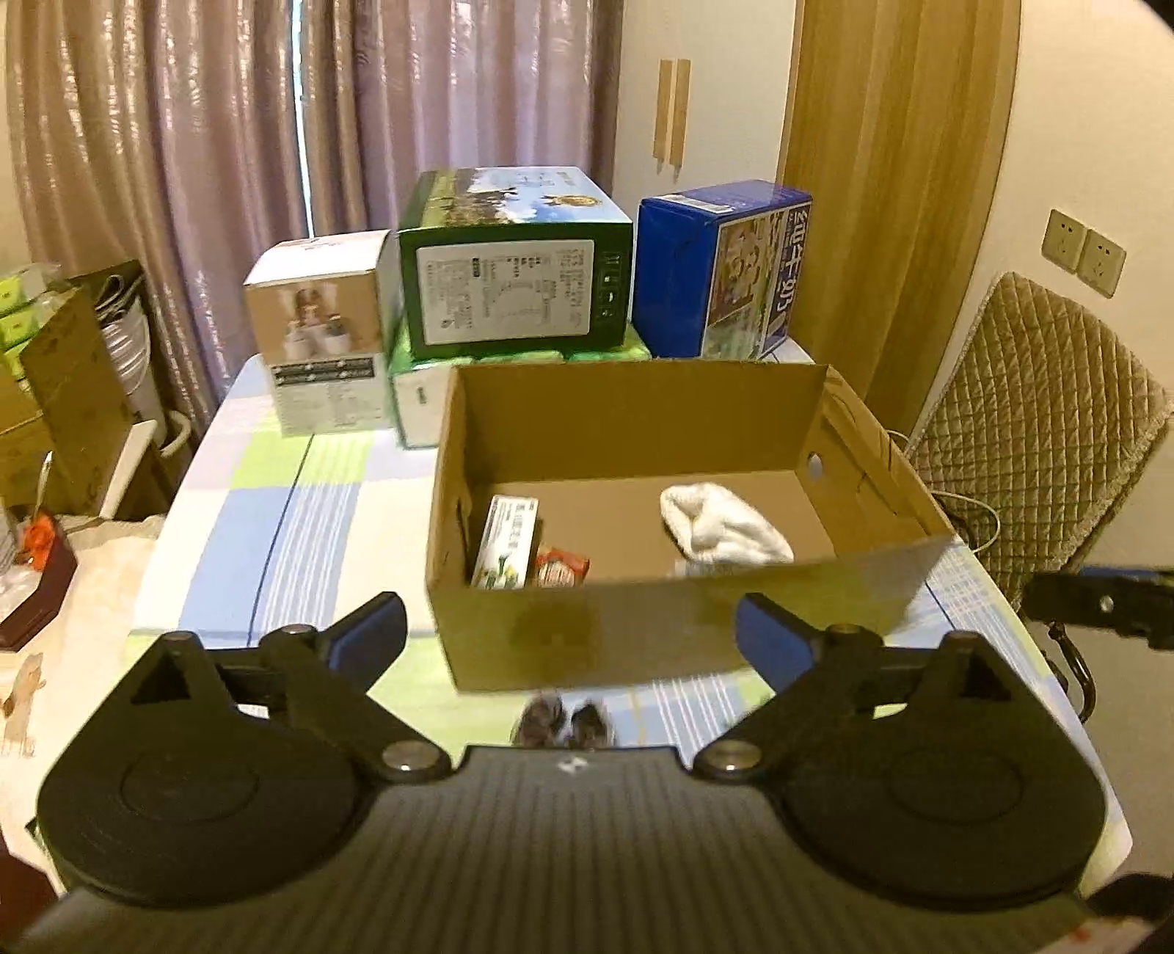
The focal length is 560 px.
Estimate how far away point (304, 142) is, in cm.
105.2
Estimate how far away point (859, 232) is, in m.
0.681
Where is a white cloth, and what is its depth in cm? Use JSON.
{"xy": [723, 525], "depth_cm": 43.4}
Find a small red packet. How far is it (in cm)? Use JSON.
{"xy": [562, 567], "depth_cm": 43.8}
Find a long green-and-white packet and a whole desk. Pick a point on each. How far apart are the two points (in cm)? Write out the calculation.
Long green-and-white packet: at (505, 541), depth ≈ 40.9 cm
Whole desk: at (243, 529), depth ≈ 46.1 cm
Offset in the image plane ≈ 26.9 cm
Depth offset = 46.1 - 40.9 = 5.2 cm
Distance = sqrt(offset in the image plane^2 + depth offset^2) = sqrt(26.9^2 + 5.2^2) = 27.4 cm
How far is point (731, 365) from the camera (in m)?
0.471
